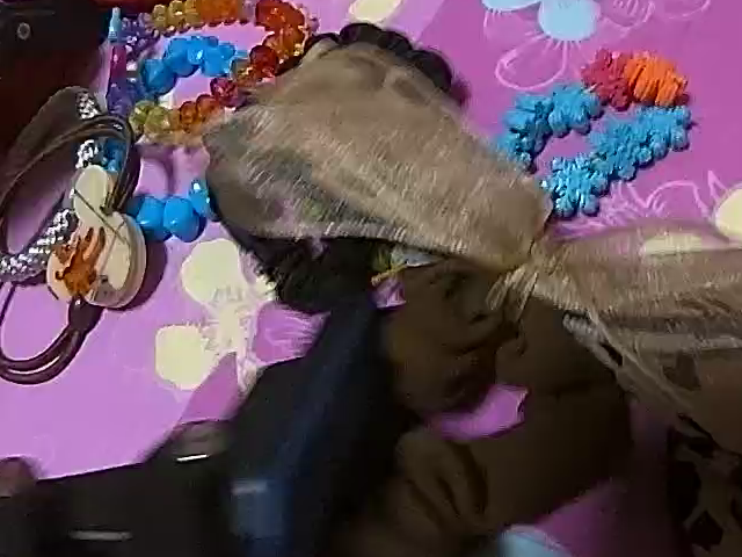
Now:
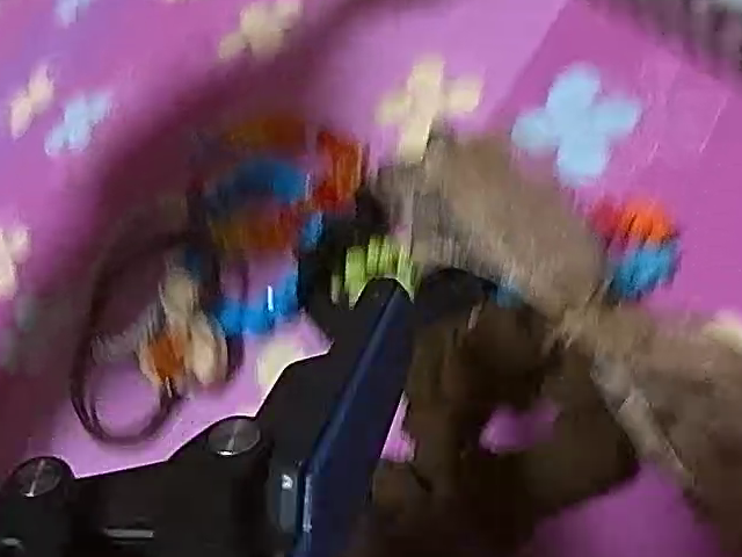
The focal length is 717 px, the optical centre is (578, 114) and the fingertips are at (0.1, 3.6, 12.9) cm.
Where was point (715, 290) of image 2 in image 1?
[736, 160]
